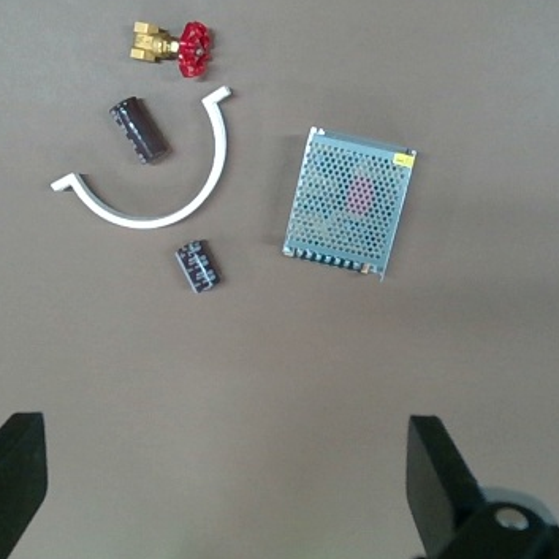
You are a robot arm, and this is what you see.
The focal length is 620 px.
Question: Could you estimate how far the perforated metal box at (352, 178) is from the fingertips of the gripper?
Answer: About 432 millimetres

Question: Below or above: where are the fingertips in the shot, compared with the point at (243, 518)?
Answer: Above

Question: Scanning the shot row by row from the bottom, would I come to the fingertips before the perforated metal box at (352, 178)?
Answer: Yes

